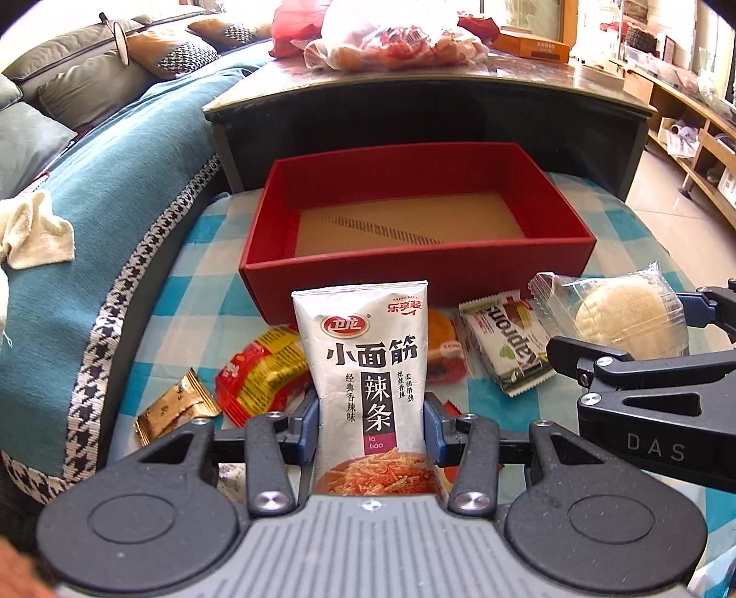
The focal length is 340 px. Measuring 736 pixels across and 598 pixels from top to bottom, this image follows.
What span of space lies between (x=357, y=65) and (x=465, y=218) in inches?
8.88

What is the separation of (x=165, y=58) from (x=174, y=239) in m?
1.076

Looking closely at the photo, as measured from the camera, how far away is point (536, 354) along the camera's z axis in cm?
23.0

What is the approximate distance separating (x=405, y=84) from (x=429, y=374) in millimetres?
314

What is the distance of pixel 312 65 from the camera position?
0.383 m

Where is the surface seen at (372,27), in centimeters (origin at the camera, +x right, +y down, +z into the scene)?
(0.2, -35.3, 30.3)

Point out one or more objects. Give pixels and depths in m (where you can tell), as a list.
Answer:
- bun pack (618, 313): 0.131 m
- red-yellow pack (257, 373): 0.214 m
- green wafer (501, 341): 0.241 m
- red box (414, 272)
- white pouch (365, 368): 0.144 m

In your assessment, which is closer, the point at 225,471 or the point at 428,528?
the point at 428,528

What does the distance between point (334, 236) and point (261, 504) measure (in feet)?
1.037

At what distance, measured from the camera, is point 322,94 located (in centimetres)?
32.5

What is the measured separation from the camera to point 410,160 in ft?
1.156

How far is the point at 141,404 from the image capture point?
0.801 feet

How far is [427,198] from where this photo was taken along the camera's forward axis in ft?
1.252

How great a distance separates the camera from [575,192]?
0.369 meters

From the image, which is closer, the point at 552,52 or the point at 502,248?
the point at 502,248

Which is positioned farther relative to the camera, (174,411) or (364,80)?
(364,80)

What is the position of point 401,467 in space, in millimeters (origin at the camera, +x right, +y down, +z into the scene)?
(12, 59, 129)

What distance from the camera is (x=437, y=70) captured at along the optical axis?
1.053 ft
